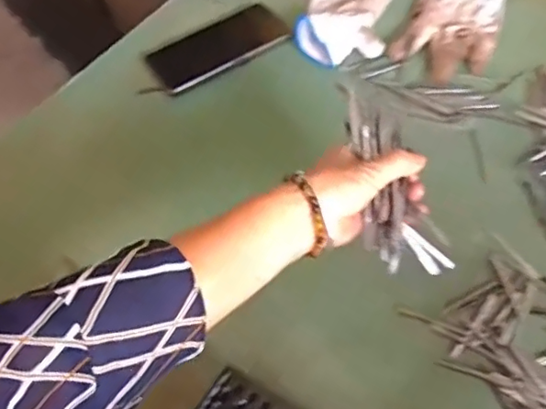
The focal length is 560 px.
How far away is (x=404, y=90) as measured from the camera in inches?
24.45

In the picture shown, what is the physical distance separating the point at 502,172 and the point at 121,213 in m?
0.436

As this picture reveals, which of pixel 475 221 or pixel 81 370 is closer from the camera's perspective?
pixel 81 370

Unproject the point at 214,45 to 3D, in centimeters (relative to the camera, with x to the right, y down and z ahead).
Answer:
(-6.8, -19.0, 68.2)

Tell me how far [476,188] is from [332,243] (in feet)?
0.694

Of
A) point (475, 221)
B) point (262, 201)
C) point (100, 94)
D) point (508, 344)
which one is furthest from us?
point (100, 94)

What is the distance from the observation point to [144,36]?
0.687 metres

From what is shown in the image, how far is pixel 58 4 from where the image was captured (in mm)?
1555

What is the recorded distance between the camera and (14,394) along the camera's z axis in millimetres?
273

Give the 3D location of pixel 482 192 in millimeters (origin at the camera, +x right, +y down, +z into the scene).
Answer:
(208, -12, 538)

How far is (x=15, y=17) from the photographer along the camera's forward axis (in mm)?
1546

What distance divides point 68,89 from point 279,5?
0.266m

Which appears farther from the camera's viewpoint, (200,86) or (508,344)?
(200,86)

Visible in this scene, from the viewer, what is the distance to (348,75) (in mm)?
641

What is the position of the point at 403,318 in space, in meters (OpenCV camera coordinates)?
(0.112, 0.098, 0.477)

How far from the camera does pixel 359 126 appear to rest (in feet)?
1.460

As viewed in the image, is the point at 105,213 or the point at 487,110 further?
the point at 105,213

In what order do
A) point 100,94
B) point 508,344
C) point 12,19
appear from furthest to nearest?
point 12,19, point 100,94, point 508,344

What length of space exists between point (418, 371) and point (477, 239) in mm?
139

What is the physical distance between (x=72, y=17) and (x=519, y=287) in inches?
57.33

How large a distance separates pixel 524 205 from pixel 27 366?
437 millimetres

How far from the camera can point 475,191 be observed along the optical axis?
53.8 cm

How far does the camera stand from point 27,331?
0.288 meters
